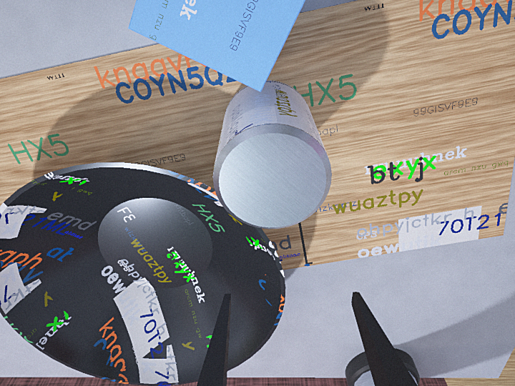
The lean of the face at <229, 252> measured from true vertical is 49°.
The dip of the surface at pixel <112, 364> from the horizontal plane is 55°.
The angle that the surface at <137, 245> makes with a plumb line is 90°.
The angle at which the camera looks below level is 60°.
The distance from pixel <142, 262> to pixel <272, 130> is 25cm.
